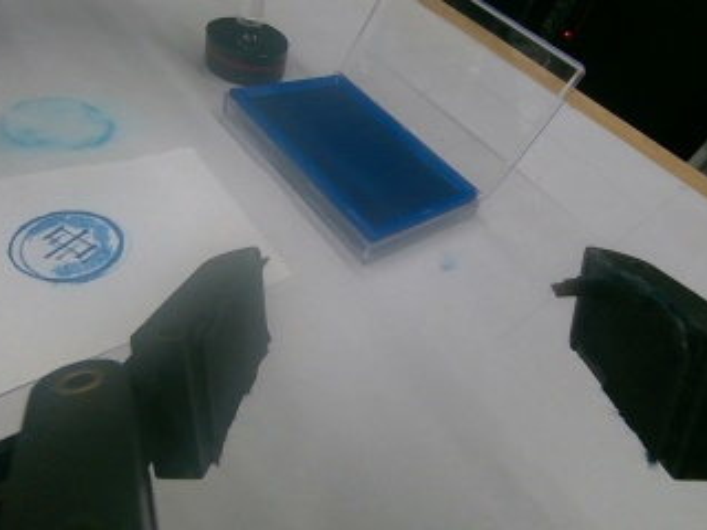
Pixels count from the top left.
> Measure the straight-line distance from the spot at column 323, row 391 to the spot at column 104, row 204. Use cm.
13.1 cm
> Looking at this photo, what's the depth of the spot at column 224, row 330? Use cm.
8.0 cm
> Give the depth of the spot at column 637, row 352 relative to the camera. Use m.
0.075 m
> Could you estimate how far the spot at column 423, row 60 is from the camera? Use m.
0.295 m
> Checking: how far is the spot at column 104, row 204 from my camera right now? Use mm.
222 mm
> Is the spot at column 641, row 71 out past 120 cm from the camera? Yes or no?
Yes
